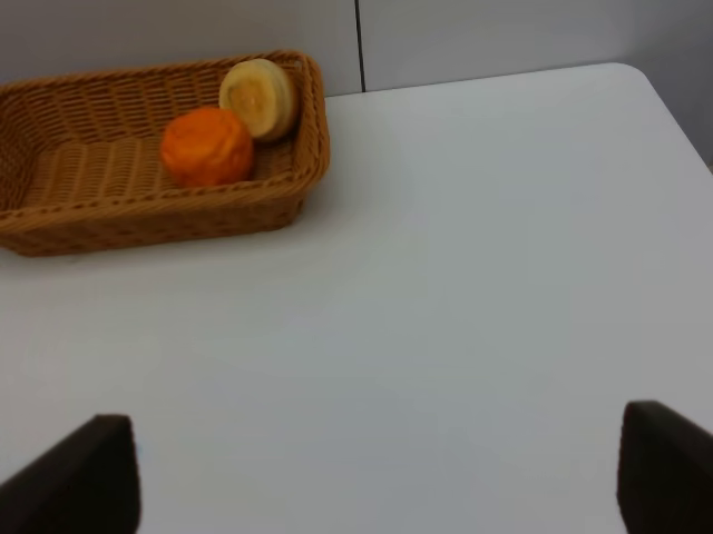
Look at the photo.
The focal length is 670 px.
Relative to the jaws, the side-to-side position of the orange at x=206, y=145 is 11.9 centimetres left.
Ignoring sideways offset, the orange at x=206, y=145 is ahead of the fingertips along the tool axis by 42.8 centimetres.
